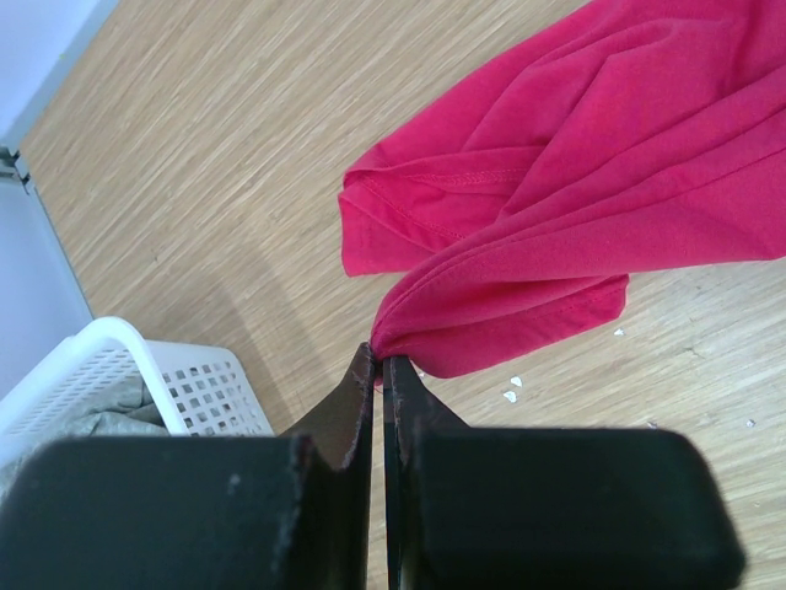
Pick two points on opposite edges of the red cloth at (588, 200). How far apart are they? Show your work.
Real size ≈ 14.7 cm
Edges: (528, 39), (624, 295)
Size in pixels = √((624 − 528)² + (295 − 39)²) = 273 px
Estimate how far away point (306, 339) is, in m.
0.36
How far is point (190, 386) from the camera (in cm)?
31.4
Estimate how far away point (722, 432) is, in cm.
25.2
